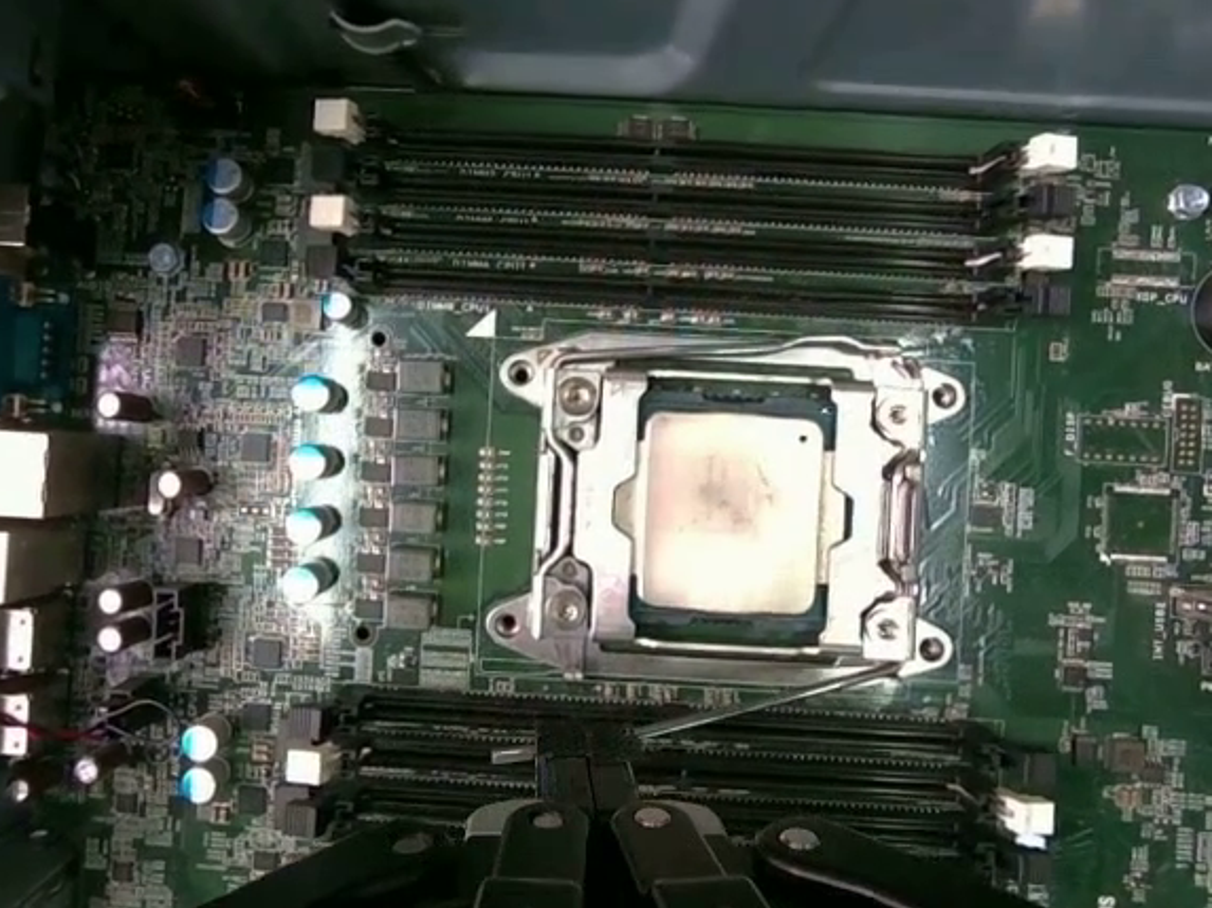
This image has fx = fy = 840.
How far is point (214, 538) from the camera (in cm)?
18.9
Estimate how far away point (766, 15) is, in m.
0.15
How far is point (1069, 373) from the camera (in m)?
0.18
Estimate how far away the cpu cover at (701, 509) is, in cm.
18.1
